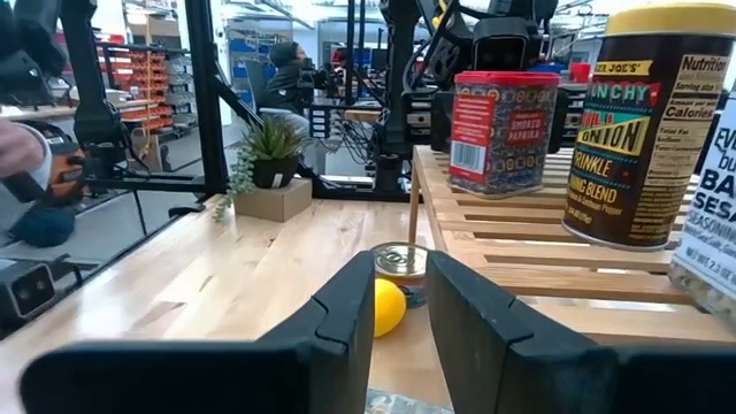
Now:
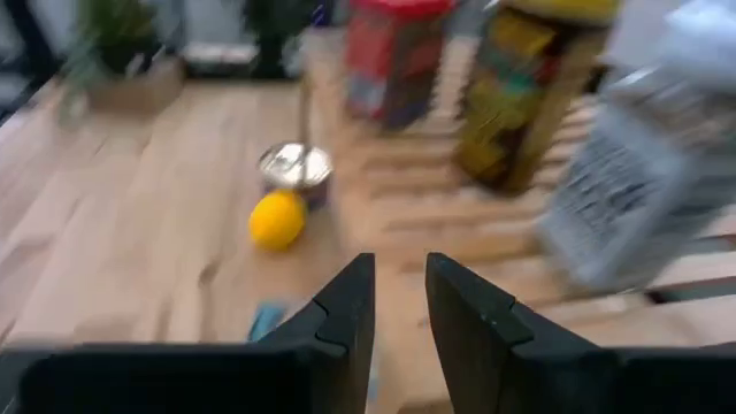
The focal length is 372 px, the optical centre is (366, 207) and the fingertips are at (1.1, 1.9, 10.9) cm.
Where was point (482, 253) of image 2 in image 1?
[605, 291]
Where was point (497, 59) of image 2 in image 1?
[598, 98]
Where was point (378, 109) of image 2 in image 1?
[479, 172]
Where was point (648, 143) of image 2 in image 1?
out of view
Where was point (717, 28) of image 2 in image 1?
out of view
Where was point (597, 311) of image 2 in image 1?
out of view
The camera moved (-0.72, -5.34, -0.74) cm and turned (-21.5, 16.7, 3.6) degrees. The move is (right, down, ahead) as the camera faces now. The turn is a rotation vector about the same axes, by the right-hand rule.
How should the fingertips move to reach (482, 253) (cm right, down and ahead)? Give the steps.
Match in image 1: (605, 291)
Lens distortion: small
Without the rotation = (605, 291) rotated by (21.5, -16.7, -3.6) degrees = (471, 137)
Shift in y = 137 - 253 = -116 px
Pixels from centre = 137 - 207 = -70 px
Depth = (focal length · move down - pixels from centre · move ahead) / shift = (372 · (-5.34) - (-70) · (-0.74)) / (-116) = (-1986.48 - 51.8) / (-116) = -2038.28 / (-116) = 17.6 cm
Right of the camera = (x - centre x) · depth / focal length = (482 - 366) · 17.6 / 372 = 5.5 cm
Down from the camera = (y - centre y) · depth / focal length = (253 - 207) · 17.6 / 372 = 2.2 cm
From the fingertips = (right, down, depth) - fingertips = (5.5, 2.2, 17.6) - (1.1, 1.9, 10.9) = (4.4, 0.3, 6.7) cm
Between the fingers? no
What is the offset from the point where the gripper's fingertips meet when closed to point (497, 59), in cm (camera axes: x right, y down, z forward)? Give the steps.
Match in image 1: (598, 98)
Lens distortion: small
Without the rotation = (598, 98) rotated by (21.5, -16.7, -3.6) degrees = (485, -66)
Shift in y = -66 - 59 = -125 px
Pixels from centre = -66 - 207 = -273 px
Depth = (focal length · move down - pixels from centre · move ahead) / shift = (372 · (-5.34) - (-273) · (-0.74)) / (-125) = (-1986.48 - 202.02) / (-125) = -2188.5 / (-125) = 17.5 cm
Right of the camera = (x - centre x) · depth / focal length = (497 - 366) · 17.5 / 372 = 6.2 cm
Down from the camera = (y - centre y) · depth / focal length = (59 - 207) · 17.5 / 372 = -7.0 cm
From the fingertips = (right, down, depth) - fingertips = (6.2, -7.0, 17.5) - (1.1, 1.9, 10.9) = (5.1, -8.9, 6.6) cm
Between the fingers? no
